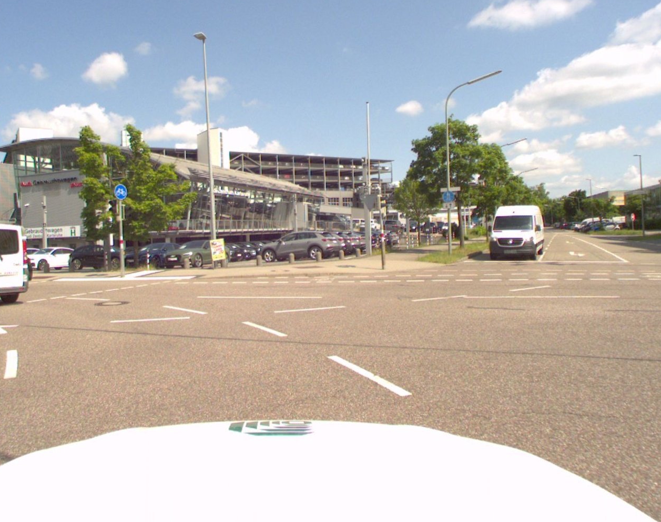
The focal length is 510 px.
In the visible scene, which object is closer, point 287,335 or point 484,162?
point 287,335

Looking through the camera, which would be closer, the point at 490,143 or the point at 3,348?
the point at 3,348

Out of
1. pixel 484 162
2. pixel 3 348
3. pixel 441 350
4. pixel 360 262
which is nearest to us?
pixel 441 350

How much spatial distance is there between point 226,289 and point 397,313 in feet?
22.0

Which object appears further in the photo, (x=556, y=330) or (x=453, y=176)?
(x=453, y=176)

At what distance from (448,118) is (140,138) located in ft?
59.6

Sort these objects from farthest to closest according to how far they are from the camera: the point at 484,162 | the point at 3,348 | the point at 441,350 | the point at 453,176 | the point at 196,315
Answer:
1. the point at 453,176
2. the point at 484,162
3. the point at 196,315
4. the point at 3,348
5. the point at 441,350

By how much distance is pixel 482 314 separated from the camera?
9507 mm

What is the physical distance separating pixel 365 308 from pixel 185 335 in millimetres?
3977

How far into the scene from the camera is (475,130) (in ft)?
99.6

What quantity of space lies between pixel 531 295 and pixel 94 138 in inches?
751

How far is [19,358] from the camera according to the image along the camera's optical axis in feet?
21.3

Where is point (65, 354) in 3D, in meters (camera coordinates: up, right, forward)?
(-1.27, -3.66, 6.66)

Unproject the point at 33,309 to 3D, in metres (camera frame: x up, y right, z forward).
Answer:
(-1.13, -6.89, 11.07)

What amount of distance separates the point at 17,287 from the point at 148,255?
11462 mm

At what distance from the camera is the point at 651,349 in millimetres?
6642

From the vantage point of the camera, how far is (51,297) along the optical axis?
1405 cm

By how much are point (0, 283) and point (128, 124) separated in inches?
544

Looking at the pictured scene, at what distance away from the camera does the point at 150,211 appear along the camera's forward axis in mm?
21750

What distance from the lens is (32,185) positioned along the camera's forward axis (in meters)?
47.3

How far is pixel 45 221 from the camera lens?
39.7 metres

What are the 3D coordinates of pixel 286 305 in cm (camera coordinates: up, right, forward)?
(-94, -101, 1103)

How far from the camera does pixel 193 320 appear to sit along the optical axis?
9.22m
